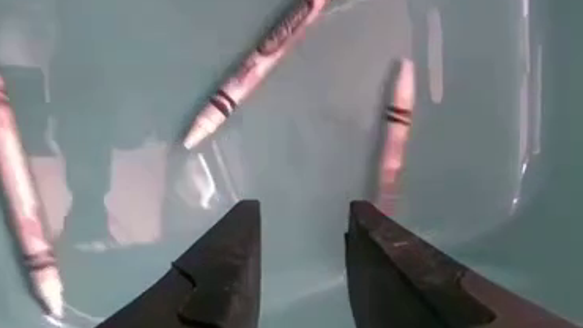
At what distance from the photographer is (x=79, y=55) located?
17.4 centimetres

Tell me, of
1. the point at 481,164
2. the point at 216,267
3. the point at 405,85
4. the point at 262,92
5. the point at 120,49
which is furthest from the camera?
the point at 481,164

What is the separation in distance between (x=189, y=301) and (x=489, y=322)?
3.7 centimetres

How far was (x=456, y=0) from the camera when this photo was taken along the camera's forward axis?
0.22 m

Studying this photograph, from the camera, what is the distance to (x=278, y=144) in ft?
0.69

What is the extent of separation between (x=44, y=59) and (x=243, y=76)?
0.233 feet

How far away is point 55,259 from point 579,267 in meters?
0.21

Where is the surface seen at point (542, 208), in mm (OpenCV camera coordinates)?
(117, 21, 247)

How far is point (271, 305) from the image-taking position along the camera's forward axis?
0.736 ft

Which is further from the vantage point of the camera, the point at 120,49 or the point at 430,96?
the point at 430,96

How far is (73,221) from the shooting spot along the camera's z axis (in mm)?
187

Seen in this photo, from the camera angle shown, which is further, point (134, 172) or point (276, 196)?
point (276, 196)

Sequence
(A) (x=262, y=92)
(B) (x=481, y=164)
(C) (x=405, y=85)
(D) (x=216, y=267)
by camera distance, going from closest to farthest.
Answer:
1. (D) (x=216, y=267)
2. (A) (x=262, y=92)
3. (C) (x=405, y=85)
4. (B) (x=481, y=164)

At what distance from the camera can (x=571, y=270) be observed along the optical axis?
22.6cm

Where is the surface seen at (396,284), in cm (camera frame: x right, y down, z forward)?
(1.6, 1.8, 7.9)

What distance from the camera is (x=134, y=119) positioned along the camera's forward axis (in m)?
0.19

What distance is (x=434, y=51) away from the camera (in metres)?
0.23

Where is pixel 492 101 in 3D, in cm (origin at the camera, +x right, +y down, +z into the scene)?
(9.3, -2.9, 24.2)

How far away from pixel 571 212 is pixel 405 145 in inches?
3.16

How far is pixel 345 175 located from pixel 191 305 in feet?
0.54

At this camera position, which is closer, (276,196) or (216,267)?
(216,267)

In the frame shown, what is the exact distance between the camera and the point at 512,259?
0.791 ft

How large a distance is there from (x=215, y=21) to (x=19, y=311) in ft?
0.43
